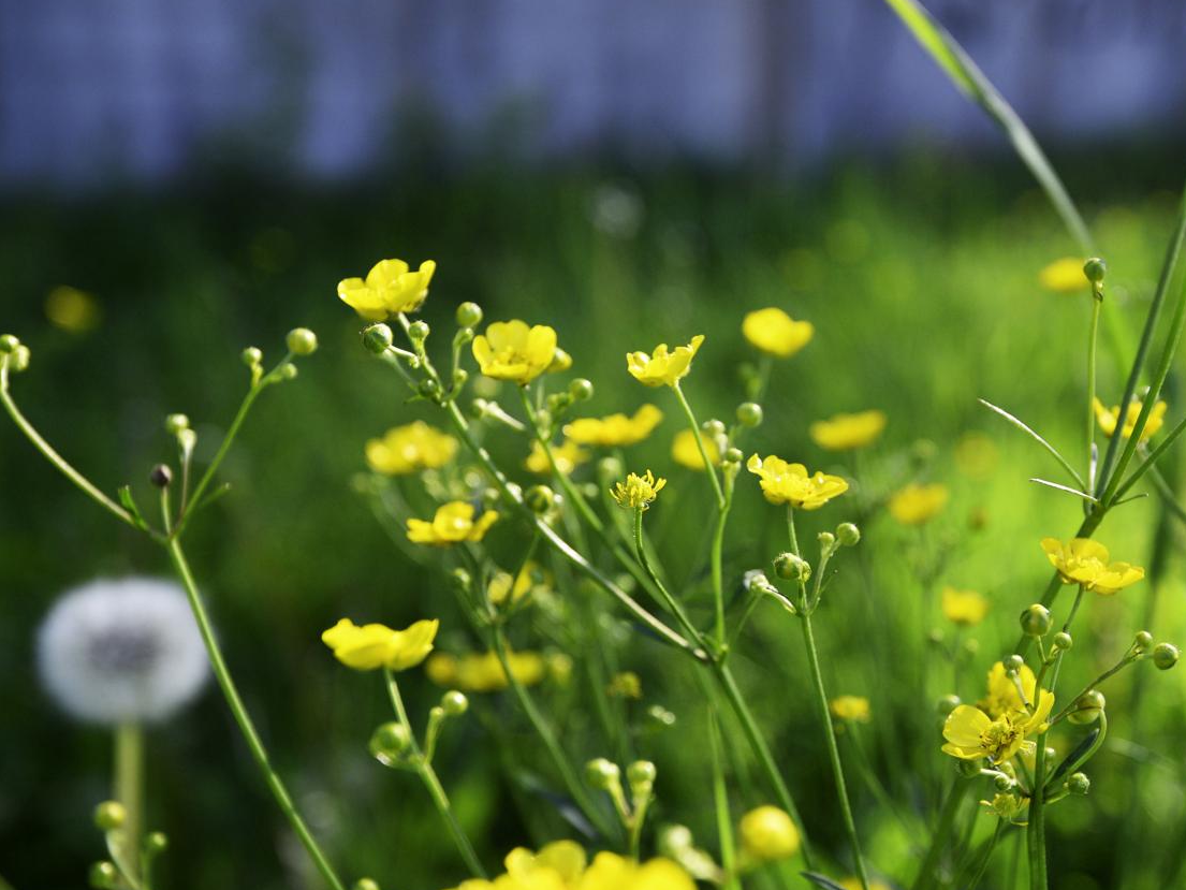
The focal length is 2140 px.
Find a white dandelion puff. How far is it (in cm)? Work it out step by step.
Position in the image: (120, 652)
Edge pixels: (37, 654), (205, 650)
Span in the image = sqrt((205 - 37)**2 + (654 - 650)**2) = 168 px
Real span ~ 5.1 cm
Depth = focal length * real span / span in the image = 2140 * 5.1 / 168 = 65.0 cm
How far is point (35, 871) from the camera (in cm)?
79.4
